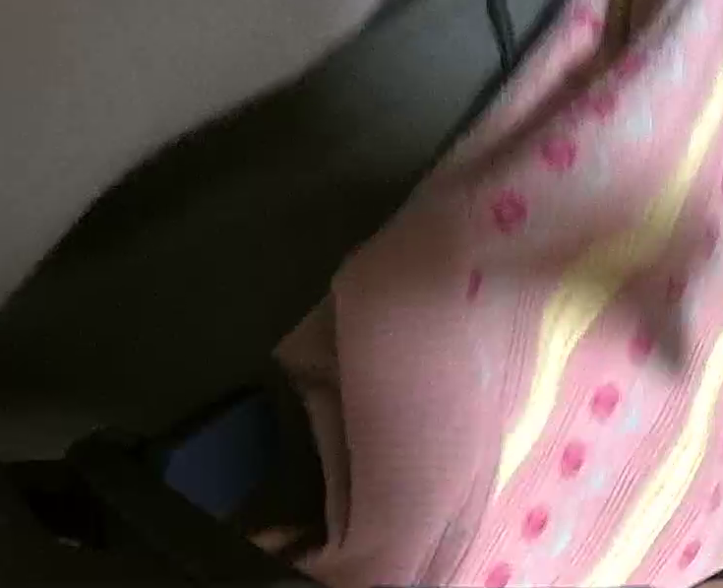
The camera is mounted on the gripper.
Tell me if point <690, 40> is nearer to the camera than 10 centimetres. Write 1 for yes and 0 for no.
0
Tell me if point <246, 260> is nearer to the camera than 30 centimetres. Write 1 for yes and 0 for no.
1
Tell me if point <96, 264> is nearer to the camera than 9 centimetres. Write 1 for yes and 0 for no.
0
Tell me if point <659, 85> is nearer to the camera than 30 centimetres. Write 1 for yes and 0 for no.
1
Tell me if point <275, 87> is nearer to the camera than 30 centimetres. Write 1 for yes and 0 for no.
1
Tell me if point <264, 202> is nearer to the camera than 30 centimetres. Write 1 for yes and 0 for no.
1
